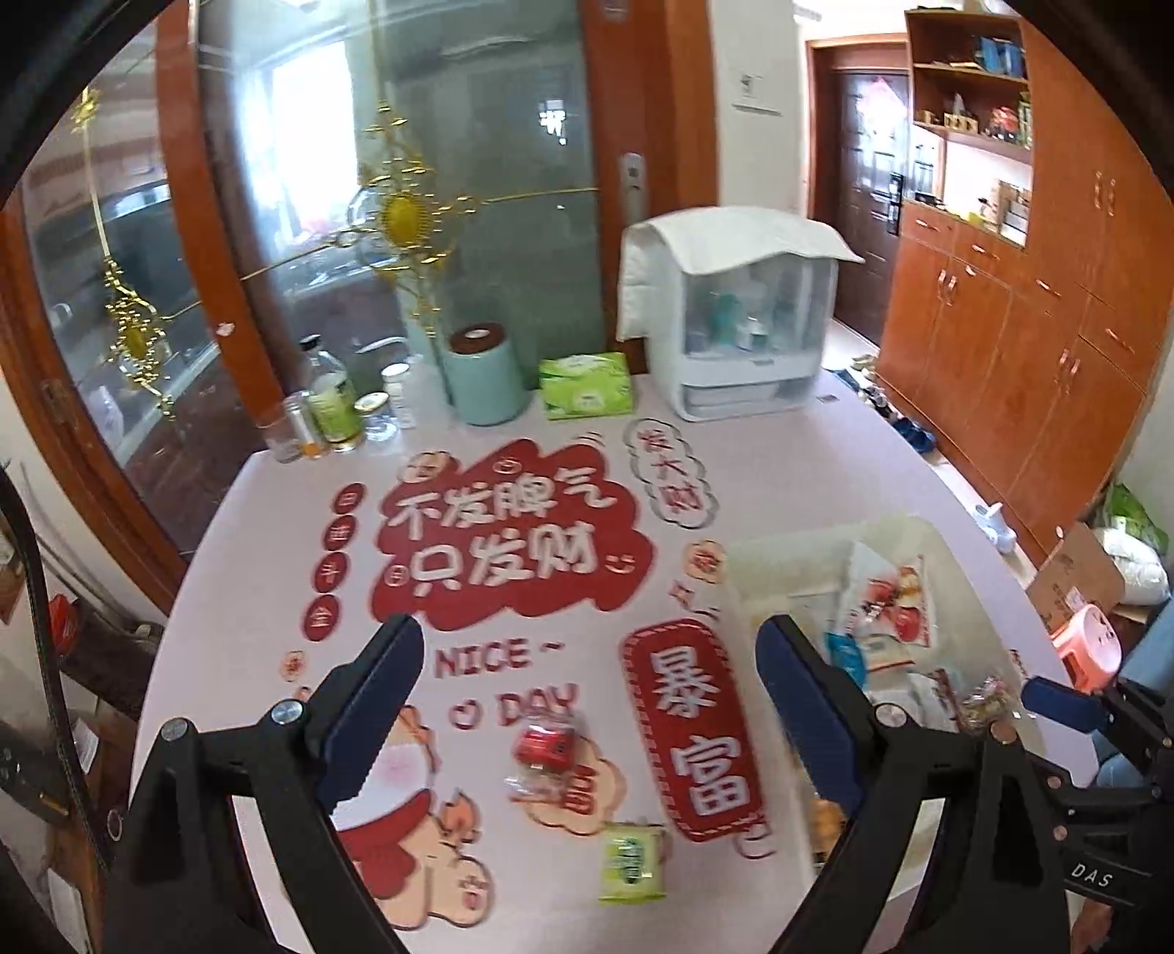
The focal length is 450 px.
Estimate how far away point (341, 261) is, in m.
0.55
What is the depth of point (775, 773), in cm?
24.7
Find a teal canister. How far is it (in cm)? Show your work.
Pixel: (483, 369)
Opposite edges: (450, 388), (517, 362)
Apparent size = √((517 − 450)² + (388 − 362)²) = 72 px
True size ≈ 10.5 cm
Depth = focal length × true size / apparent size = 450 × 10.5 / 72 = 65.6 cm
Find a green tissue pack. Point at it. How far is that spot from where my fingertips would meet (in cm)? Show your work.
Where the fingertips would meet: pixel (583, 615), depth ≈ 13.1 cm
Green tissue pack: pixel (580, 385), depth ≈ 62.5 cm
Forward = object depth − fingertip depth = 62.5 − 13.1 = 49.4 cm
Right of the fingertips ≈ -0.4 cm
Down from the fingertips ≈ -19.3 cm
Distance = √(forward² + right² + down²) = √(49.4² + (-0.4)² + (-19.3)²) = 53.0 cm
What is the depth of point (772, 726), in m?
0.25
